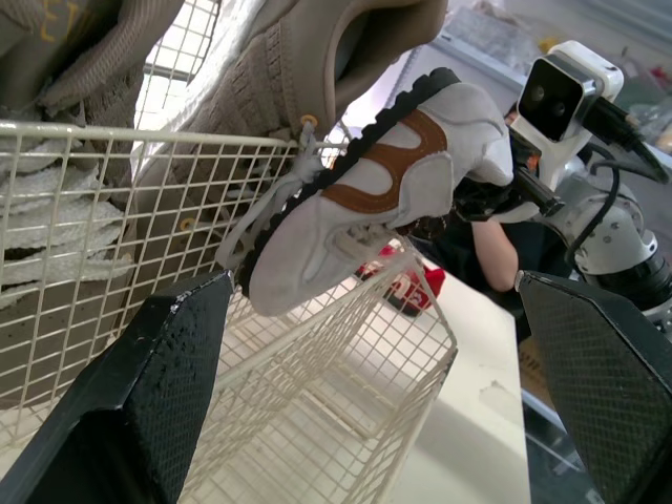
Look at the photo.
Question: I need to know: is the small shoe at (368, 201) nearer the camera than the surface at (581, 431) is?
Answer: no

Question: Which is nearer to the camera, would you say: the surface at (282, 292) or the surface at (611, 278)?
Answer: the surface at (282, 292)

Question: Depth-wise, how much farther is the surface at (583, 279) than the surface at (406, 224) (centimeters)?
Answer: 15.0 cm

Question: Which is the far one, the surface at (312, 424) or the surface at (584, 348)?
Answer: the surface at (312, 424)

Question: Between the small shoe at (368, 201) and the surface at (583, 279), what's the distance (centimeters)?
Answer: 25.7 cm

